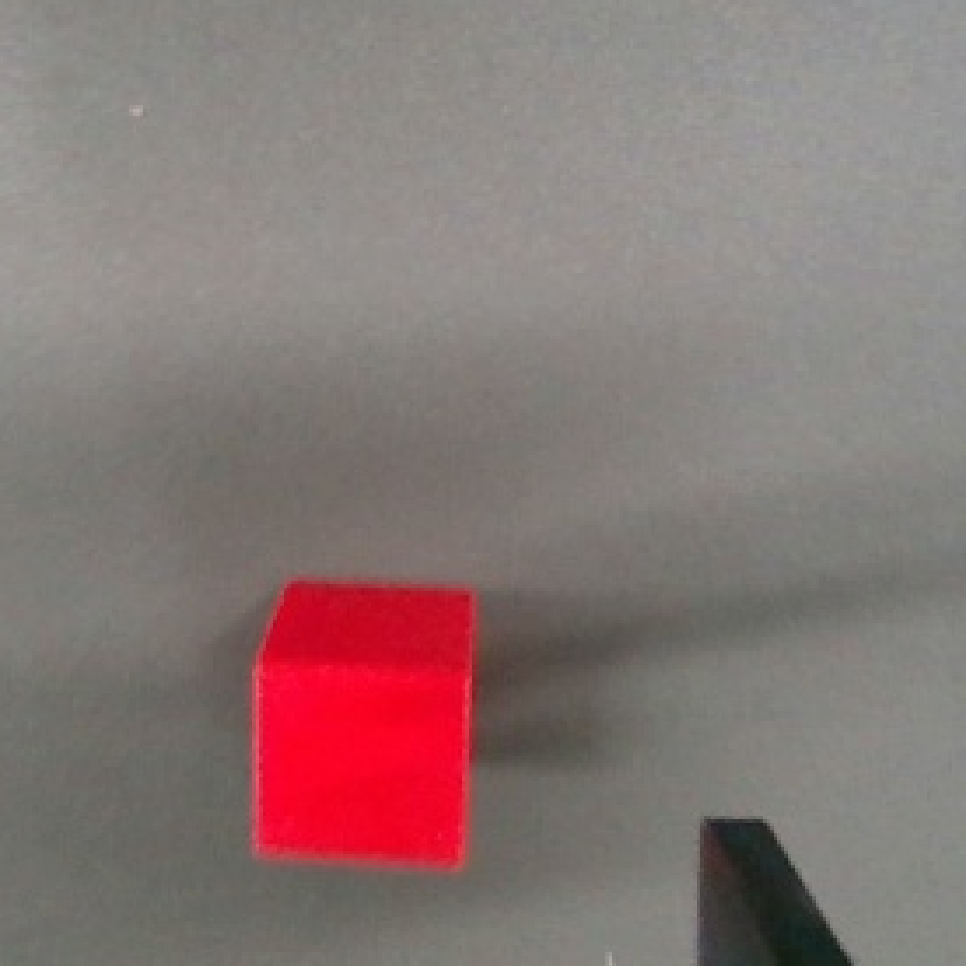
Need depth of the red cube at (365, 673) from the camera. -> The depth is 20.7cm.
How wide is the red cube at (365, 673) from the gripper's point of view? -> About 3.3cm.
